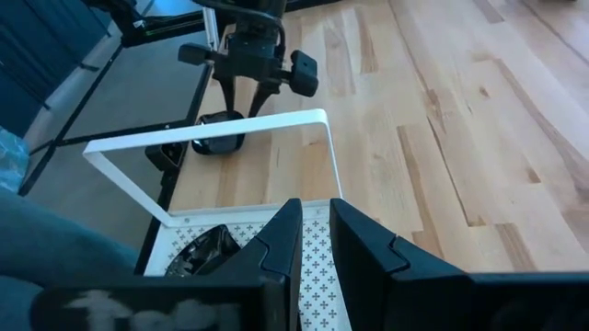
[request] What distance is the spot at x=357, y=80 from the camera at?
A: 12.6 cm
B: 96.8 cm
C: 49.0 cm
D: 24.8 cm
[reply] C: 49.0 cm
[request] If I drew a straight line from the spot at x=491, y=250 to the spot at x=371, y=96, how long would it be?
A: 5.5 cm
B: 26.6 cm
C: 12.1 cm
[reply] B: 26.6 cm
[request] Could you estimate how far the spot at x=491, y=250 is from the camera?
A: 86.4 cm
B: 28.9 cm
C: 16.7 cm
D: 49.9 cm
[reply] B: 28.9 cm
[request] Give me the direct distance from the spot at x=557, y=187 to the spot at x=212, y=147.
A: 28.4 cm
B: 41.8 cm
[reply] B: 41.8 cm
